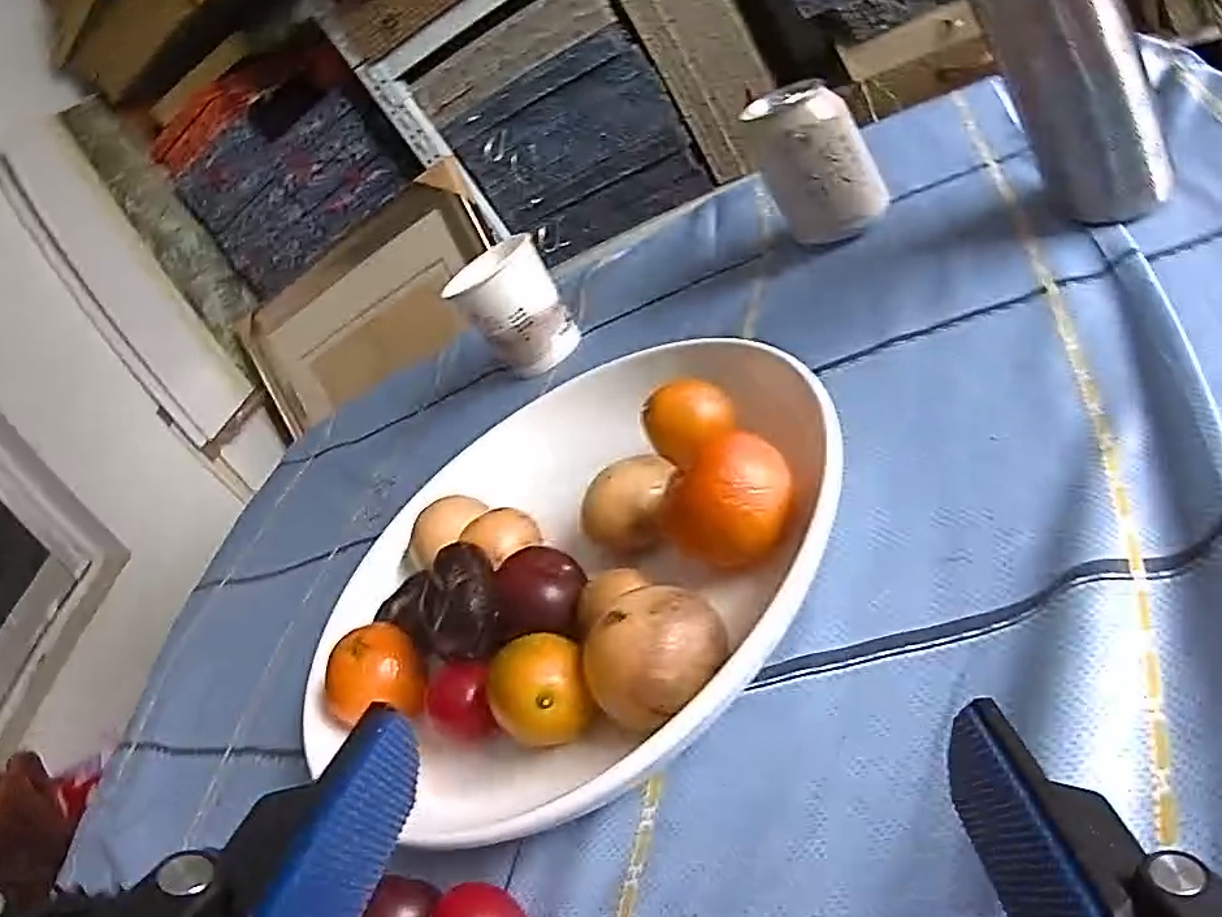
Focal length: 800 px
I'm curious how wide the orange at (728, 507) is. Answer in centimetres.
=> 4.0 centimetres
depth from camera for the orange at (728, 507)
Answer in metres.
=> 0.263 metres
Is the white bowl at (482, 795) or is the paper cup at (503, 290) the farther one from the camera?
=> the paper cup
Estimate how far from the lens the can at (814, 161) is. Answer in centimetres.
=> 42.2 centimetres
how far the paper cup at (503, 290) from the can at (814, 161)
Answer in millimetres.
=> 220 millimetres
